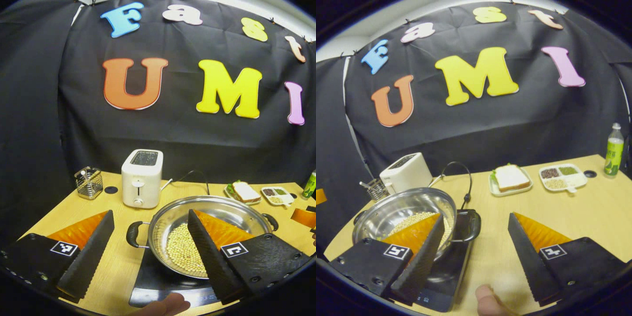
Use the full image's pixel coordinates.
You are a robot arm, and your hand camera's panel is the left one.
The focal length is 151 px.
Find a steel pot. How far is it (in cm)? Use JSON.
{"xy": [182, 218], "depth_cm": 32.1}
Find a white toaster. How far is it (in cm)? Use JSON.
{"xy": [141, 178], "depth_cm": 41.0}
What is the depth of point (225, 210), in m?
0.324
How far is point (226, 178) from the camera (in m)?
0.697
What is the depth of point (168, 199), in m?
0.511
